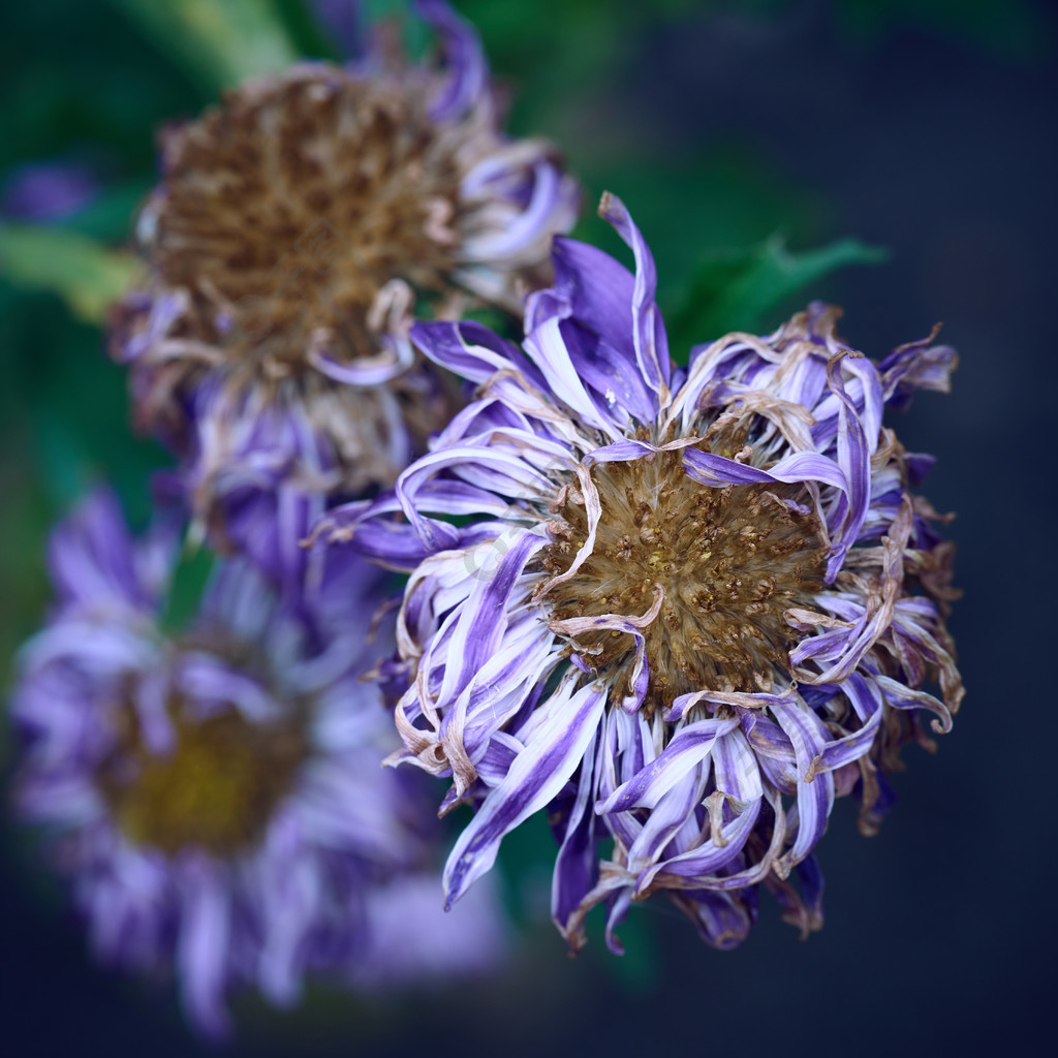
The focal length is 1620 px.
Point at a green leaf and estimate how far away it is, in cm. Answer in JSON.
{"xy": [755, 285], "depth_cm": 13.0}
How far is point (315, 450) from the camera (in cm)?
14.1
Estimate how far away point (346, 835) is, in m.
0.173
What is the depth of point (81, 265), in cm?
16.1
